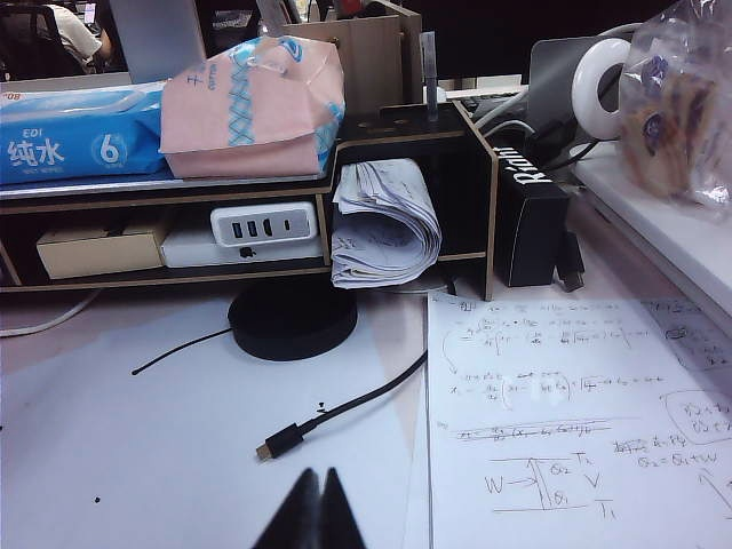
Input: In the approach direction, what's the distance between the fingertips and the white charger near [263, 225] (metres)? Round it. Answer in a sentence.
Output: Moving straight along its axis, the tool tip reaches the level of the white charger near [263, 225] after 0.29 metres.
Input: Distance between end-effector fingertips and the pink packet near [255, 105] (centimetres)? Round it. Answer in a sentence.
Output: The pink packet near [255, 105] is located 31 centimetres from the end effector's fingertips.
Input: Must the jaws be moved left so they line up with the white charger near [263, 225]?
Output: Yes.
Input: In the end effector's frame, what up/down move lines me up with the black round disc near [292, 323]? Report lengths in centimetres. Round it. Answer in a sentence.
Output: The up/down offset of the black round disc near [292, 323] from the tool axis, in the end effector's frame, is 15 centimetres down.
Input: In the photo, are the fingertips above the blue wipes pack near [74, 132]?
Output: No.
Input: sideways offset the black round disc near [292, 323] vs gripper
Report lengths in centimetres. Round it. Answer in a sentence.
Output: The horizontal offset in the image from the tool tip to the black round disc near [292, 323] is 6 centimetres to the left.
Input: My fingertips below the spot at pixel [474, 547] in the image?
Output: No.
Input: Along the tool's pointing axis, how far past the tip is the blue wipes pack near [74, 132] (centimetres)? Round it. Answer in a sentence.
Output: For the fingertips to be even with the blue wipes pack near [74, 132], the arm must advance 30 centimetres.
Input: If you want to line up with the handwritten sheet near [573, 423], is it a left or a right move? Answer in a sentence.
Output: Horizontally, the handwritten sheet near [573, 423] is offset from the gripper to the right.
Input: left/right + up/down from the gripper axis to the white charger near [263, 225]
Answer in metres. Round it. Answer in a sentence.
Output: To line the gripper up with the white charger near [263, 225] in its own frame, it should move 0.08 metres to the left and 0.09 metres down.
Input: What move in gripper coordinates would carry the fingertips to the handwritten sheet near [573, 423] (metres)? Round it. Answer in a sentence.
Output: The TCP reaches the handwritten sheet near [573, 423] after a tool-frame translation of 0.12 metres to the right, 0.15 metres down and 0.15 metres forward.
